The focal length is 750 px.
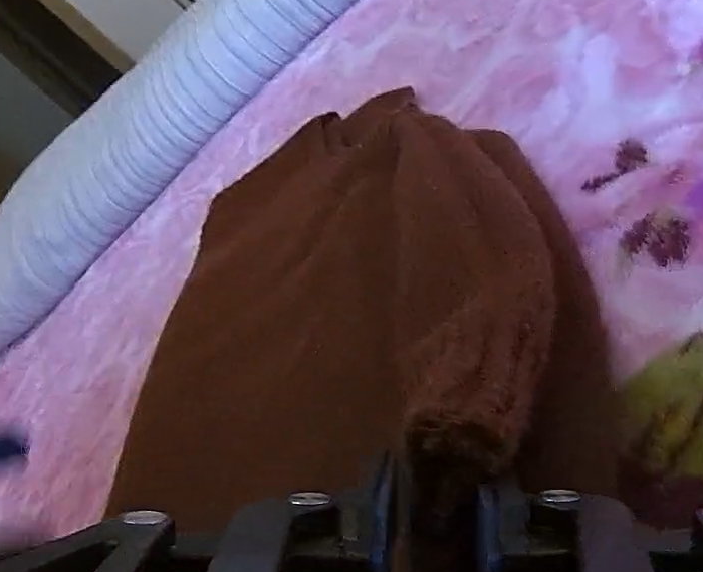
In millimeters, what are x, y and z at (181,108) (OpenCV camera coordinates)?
(-213, -218, 890)

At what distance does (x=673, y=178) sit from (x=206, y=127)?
2.396ft

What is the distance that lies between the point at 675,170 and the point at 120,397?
47.9 cm

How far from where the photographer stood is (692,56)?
0.932 feet

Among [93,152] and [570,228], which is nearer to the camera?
[570,228]

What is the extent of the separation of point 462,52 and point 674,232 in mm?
306

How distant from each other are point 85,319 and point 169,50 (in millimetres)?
359

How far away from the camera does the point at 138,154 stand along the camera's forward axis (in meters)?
0.922

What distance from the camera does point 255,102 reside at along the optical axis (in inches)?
33.74

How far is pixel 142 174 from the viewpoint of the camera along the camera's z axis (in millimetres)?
931

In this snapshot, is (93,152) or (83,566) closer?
(83,566)

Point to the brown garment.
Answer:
(322, 312)

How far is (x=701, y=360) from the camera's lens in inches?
7.40

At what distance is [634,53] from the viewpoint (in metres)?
0.324

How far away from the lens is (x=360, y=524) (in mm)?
94

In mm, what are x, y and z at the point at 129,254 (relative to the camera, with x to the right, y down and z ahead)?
(-272, -37, 883)

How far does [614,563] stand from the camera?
75 millimetres

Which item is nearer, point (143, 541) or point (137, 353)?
point (143, 541)
